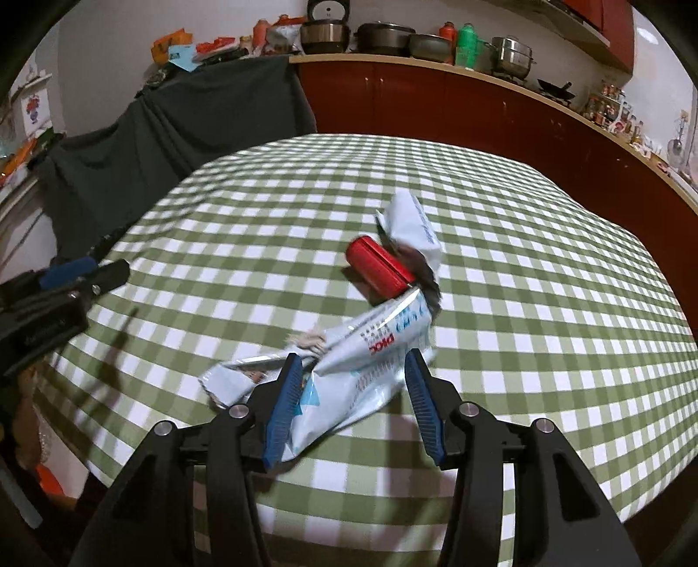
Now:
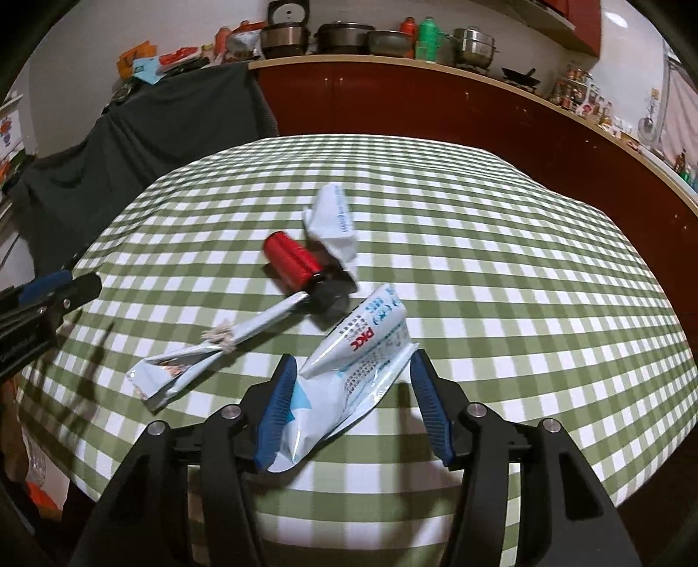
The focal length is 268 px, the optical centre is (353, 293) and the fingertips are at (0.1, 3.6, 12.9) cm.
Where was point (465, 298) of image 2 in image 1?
[499, 312]
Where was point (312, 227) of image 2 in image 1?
[394, 233]
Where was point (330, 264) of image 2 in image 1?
[416, 273]
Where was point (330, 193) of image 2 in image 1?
[407, 201]
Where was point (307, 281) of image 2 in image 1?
[400, 290]
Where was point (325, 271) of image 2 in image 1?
[416, 281]
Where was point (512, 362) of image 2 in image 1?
[538, 378]
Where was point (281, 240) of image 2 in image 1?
[369, 245]
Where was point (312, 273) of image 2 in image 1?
[405, 282]
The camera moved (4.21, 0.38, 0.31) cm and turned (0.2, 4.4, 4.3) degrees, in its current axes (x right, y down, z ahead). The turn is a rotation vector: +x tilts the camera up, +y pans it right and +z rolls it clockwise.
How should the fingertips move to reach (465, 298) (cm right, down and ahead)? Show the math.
In image 1: (499, 312)
Lens distortion: too large to triangulate
Depth ~ 17.0 cm
Right of the camera ~ 7.6 cm
Down from the camera ~ 0.4 cm
From the fingertips = (right, down, depth) - fingertips = (7.6, 0.4, 17.0) - (0.1, 3.6, 12.9) = (7.5, -3.2, 4.1) cm
Is that point where the fingertips would close? no
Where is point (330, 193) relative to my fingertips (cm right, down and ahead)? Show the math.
In image 1: (407, 201)
Lens distortion: too large to triangulate
Depth ~ 20.6 cm
Right of the camera ~ -1.9 cm
Down from the camera ~ -8.1 cm
From the fingertips = (right, down, depth) - fingertips = (-1.9, -8.1, 20.6) - (0.1, 3.6, 12.9) = (-2.0, -11.7, 7.7) cm
Is that point where the fingertips would close? no
